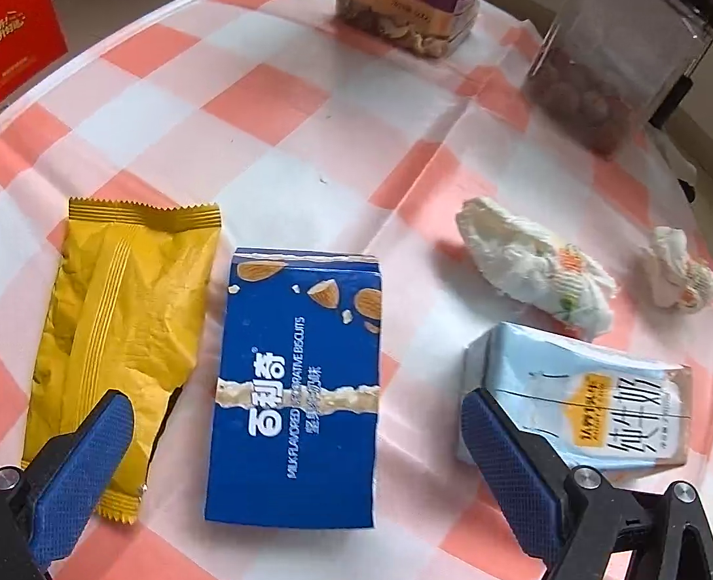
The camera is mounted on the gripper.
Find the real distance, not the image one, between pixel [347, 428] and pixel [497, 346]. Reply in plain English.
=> The actual distance between pixel [347, 428] and pixel [497, 346] is close to 59 millimetres.
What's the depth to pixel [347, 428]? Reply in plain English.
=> Pixel [347, 428] lies at roughly 126 millimetres from the camera.
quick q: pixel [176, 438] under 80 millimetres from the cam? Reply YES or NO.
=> NO
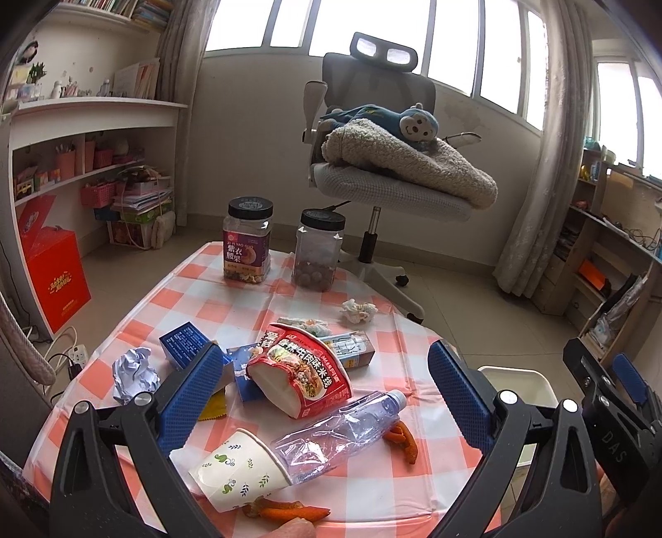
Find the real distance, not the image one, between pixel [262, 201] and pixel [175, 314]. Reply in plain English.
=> The actual distance between pixel [262, 201] and pixel [175, 314] is close to 284 millimetres.
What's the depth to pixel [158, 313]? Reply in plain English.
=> Pixel [158, 313] lies at roughly 387 millimetres from the camera.
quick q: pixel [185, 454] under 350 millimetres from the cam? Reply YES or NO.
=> YES
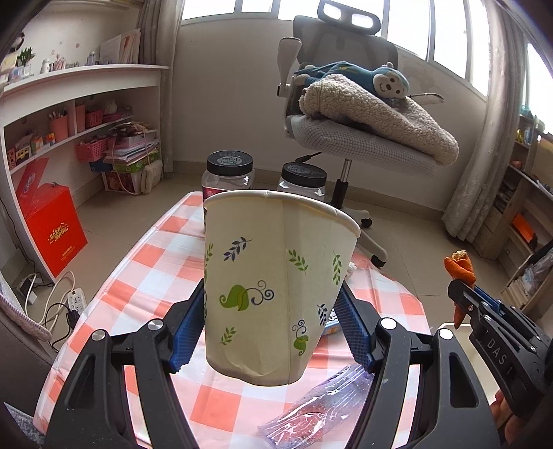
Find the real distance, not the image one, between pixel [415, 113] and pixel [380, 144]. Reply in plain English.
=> The actual distance between pixel [415, 113] and pixel [380, 144] is close to 205 millimetres.
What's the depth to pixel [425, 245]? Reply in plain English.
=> Pixel [425, 245] lies at roughly 1003 millimetres from the camera.
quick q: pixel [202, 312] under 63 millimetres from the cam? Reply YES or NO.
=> NO
